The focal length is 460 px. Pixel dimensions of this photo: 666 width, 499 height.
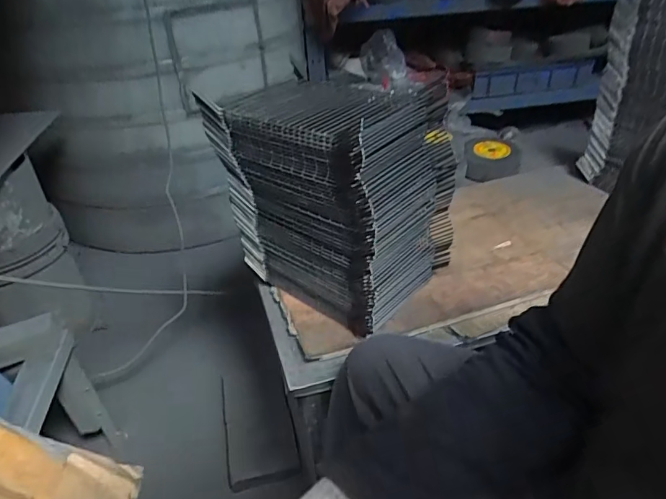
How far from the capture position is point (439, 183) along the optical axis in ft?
2.449

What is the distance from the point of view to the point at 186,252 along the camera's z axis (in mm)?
1711

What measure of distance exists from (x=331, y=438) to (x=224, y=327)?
642 millimetres

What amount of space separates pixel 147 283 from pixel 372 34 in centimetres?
155.9

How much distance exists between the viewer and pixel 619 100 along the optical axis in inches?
39.63

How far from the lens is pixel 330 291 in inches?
28.06

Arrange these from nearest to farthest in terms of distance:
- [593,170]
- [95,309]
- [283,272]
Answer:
[283,272] → [593,170] → [95,309]

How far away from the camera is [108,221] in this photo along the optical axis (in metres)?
1.602

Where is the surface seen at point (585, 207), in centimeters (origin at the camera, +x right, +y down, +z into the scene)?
(55.0, -9.1, 100.9)

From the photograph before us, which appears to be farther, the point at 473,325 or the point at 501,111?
the point at 501,111

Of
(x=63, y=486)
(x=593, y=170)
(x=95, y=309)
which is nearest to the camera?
(x=63, y=486)

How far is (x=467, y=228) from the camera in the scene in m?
0.979

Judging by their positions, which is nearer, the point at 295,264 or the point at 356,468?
the point at 356,468

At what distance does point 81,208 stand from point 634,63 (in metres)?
1.612

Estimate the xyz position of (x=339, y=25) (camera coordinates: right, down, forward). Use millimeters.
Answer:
(28, -958, 1977)

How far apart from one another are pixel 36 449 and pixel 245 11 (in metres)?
1.605

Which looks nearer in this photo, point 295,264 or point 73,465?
point 73,465

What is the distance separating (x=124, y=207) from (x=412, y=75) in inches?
52.75

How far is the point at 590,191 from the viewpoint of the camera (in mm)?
1058

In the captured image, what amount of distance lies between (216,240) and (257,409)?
2.455 feet

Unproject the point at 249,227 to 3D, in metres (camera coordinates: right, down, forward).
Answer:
(-0.138, -0.036, 0.764)

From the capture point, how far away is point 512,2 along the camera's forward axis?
2.361 meters

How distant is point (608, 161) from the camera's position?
3.561 ft
